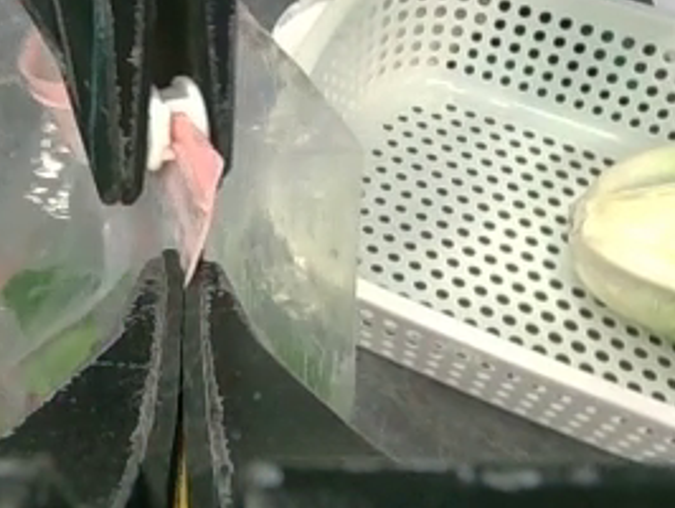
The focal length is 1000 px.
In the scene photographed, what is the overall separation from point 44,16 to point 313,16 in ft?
1.428

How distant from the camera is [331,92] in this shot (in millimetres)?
536

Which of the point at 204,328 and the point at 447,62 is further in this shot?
the point at 447,62

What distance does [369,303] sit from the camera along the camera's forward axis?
1.419ft

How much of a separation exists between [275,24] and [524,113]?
0.164 metres

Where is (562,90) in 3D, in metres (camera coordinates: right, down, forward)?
(0.130, -0.097, 0.598)

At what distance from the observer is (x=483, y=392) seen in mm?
489

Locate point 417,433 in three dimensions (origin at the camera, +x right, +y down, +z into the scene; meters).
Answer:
(0.036, 0.084, 0.494)

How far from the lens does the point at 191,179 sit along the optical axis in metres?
0.157

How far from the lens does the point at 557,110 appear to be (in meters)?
0.607

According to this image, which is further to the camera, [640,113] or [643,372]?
[640,113]

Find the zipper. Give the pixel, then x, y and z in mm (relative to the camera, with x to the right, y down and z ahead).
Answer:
[196, 173], at (-22, -13, 157)

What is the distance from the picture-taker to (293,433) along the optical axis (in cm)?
8.8

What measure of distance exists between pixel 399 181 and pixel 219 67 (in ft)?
1.365

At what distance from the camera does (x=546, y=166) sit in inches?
23.31

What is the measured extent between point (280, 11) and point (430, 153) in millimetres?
144

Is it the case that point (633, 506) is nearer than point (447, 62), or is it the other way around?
point (633, 506)

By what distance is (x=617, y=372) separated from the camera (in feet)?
1.720
